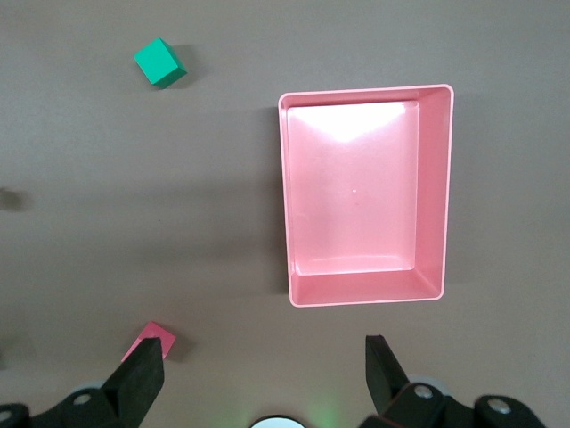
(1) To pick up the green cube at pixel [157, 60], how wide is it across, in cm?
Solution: 5.3 centimeters
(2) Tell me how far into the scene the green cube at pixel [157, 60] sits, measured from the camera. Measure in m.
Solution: 0.504 meters
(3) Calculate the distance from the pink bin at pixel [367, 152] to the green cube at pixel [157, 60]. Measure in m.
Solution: 0.358 meters
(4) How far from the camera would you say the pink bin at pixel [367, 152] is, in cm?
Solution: 58.4 centimeters
